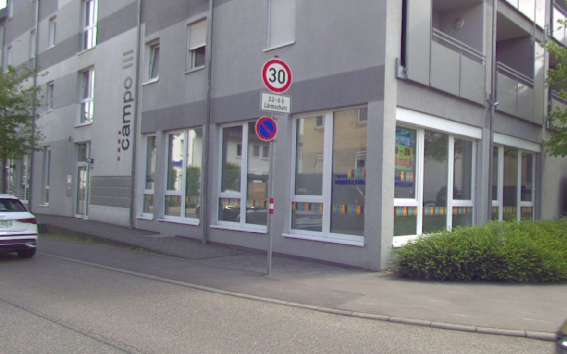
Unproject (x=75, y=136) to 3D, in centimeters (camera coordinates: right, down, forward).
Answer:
(-825, -158, 2032)

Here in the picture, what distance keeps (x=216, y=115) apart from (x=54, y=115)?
1274 centimetres

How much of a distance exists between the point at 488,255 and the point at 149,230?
10590 mm

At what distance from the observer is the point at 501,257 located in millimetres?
7451

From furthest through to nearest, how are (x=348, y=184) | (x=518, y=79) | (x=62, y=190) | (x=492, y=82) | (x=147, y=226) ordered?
(x=62, y=190), (x=147, y=226), (x=518, y=79), (x=492, y=82), (x=348, y=184)

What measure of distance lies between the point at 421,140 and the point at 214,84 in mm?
5864

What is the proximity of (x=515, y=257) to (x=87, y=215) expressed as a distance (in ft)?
52.3

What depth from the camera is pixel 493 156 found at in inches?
444

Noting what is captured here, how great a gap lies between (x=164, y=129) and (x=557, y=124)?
1229 cm

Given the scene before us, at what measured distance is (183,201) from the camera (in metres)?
14.0

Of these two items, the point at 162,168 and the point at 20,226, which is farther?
the point at 162,168

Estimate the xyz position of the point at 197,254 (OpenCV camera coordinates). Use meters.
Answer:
(-1.94, 1.72, 11.29)

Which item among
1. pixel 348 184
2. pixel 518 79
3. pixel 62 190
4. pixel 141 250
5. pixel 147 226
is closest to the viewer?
pixel 348 184

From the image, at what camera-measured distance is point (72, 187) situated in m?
20.4

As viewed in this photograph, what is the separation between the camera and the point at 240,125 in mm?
12152

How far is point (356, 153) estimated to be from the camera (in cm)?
1223

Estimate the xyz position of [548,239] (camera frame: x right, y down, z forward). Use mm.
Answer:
(4736, 1096, 8126)

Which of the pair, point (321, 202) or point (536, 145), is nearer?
point (321, 202)

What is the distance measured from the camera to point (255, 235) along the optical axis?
11229 mm

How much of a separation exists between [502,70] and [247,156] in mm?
6879

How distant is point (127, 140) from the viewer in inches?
655

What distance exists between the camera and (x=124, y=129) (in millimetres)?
16932

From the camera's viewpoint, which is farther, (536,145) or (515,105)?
(536,145)
